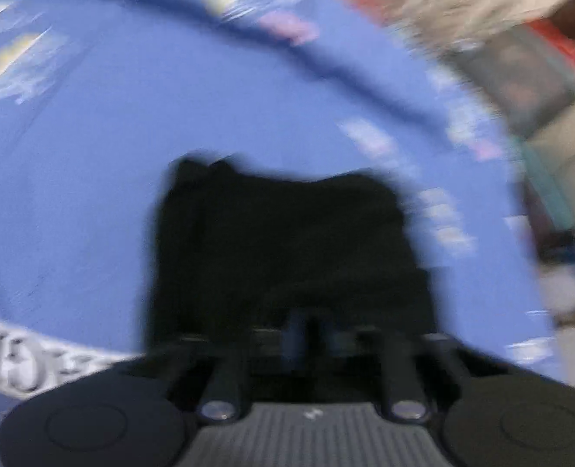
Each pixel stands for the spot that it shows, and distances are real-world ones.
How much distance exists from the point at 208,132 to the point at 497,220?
596mm

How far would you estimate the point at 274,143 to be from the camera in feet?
0.974

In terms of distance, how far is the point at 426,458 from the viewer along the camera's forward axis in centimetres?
4.2

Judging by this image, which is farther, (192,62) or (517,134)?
(517,134)

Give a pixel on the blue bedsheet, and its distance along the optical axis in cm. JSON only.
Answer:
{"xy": [67, 201], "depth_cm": 15.5}

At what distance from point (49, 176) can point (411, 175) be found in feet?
1.392

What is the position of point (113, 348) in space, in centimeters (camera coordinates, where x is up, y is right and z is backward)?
(-5.5, -8.6, -13.4)

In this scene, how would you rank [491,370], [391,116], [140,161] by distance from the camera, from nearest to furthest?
[491,370]
[140,161]
[391,116]

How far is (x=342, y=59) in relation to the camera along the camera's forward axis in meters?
0.422

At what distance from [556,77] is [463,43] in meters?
0.461

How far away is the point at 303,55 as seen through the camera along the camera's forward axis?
0.410 metres

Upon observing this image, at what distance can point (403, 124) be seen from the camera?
525 mm

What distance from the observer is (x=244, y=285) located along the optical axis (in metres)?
0.190

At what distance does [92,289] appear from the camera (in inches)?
5.60

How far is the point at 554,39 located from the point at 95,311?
1.476 meters

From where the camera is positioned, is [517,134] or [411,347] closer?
[411,347]

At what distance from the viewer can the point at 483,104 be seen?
66.1 centimetres

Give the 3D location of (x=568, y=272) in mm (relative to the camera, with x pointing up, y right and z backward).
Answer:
(-101, 740, -610)
